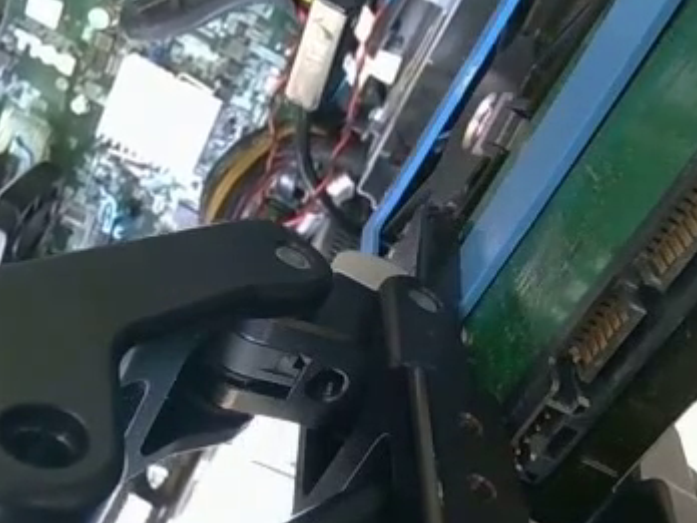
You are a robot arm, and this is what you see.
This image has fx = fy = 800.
Comparing how far the spot at pixel 501,415 and the spot at pixel 551,131 are from the camera, the nearer is the spot at pixel 501,415.
Going straight from the spot at pixel 501,415 to the spot at pixel 105,339 covers 4.6 cm.
The camera is separated from the spot at pixel 27,499 by 6.5 cm.
Comparing the spot at pixel 105,339 with the spot at pixel 427,211, the object at greater depth is the spot at pixel 427,211.
Of the spot at pixel 173,411 and the spot at pixel 329,39, the one sitting further away is the spot at pixel 329,39.
